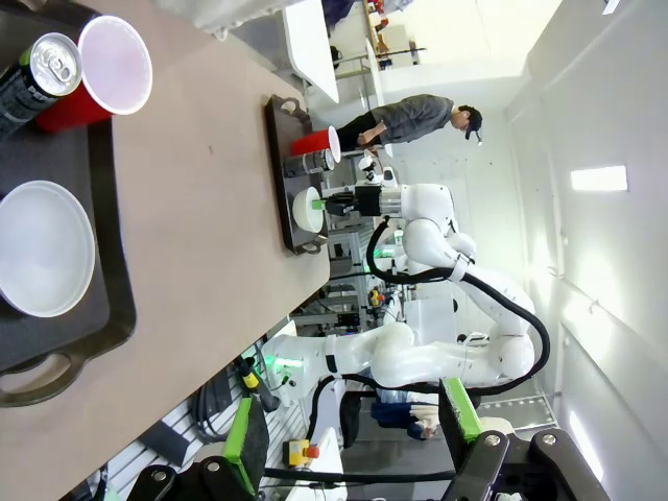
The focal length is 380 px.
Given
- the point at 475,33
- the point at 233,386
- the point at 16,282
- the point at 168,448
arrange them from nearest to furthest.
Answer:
the point at 16,282 → the point at 168,448 → the point at 233,386 → the point at 475,33

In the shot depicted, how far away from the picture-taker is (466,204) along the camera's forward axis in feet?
16.09

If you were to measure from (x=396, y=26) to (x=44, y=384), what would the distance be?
16.473 feet

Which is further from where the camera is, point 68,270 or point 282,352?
point 282,352

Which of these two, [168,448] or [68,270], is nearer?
[68,270]

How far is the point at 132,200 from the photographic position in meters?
0.44

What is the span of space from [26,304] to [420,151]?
508.2cm

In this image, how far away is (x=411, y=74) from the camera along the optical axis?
3.99 metres

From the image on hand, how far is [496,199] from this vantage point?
480.2 centimetres

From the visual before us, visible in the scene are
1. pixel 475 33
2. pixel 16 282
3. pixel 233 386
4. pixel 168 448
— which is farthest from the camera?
pixel 475 33

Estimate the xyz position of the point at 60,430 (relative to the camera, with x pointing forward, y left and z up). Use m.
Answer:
(0.310, 0.290, -0.188)

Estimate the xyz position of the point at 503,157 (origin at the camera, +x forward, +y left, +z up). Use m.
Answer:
(4.656, -2.427, 1.386)

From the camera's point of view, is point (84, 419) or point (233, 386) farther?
point (233, 386)

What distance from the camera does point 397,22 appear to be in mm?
4076

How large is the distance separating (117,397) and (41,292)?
17.8 centimetres

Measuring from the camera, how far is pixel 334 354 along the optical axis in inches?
40.65

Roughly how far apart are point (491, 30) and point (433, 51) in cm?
81.9

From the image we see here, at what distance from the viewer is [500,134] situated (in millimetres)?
4593

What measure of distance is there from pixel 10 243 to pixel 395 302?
2473mm

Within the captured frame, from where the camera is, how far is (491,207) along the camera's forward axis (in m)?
4.83

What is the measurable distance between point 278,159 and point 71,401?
668 millimetres

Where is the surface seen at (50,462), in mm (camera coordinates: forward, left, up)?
(281, 291, -216)

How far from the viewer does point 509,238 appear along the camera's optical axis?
4.86 meters
